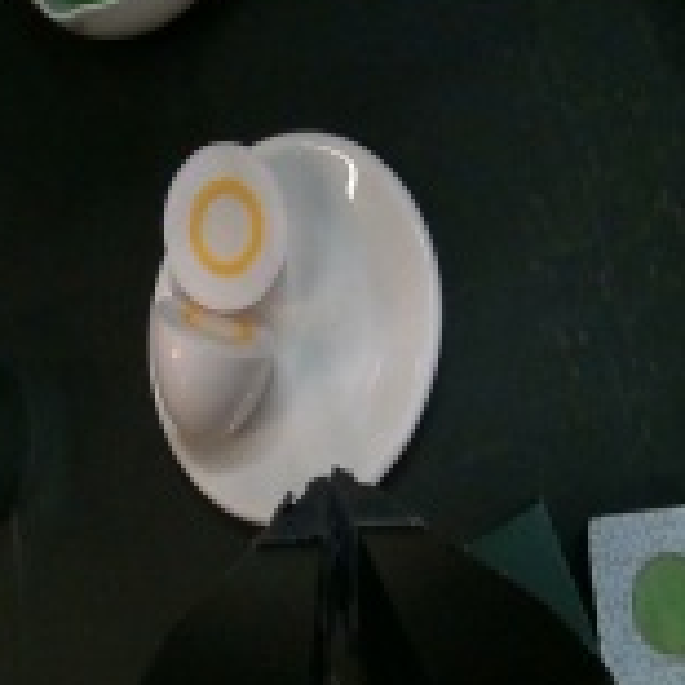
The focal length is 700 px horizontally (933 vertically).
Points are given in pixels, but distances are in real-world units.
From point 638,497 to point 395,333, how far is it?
0.083 m

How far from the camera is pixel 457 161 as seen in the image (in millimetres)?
244

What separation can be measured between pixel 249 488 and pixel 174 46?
0.140 meters

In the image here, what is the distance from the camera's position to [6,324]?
26.9cm

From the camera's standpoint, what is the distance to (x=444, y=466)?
0.223 meters

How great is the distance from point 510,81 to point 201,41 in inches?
4.69

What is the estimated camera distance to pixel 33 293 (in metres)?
0.269

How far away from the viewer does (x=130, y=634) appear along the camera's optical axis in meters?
0.235

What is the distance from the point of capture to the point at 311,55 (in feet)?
0.871

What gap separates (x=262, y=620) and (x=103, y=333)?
0.191 meters

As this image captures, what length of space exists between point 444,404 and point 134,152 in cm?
14.2

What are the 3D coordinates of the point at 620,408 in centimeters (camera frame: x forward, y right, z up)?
(21.6, 8.4, -1.6)

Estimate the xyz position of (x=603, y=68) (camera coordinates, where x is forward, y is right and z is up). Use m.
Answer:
(0.241, 0.086, 0.067)

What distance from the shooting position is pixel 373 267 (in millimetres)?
242

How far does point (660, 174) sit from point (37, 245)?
0.227 m

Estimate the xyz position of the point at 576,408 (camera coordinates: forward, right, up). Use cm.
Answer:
(21.8, 7.2, -1.6)

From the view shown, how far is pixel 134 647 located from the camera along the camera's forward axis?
23.4cm

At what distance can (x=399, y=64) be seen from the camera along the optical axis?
0.257 m
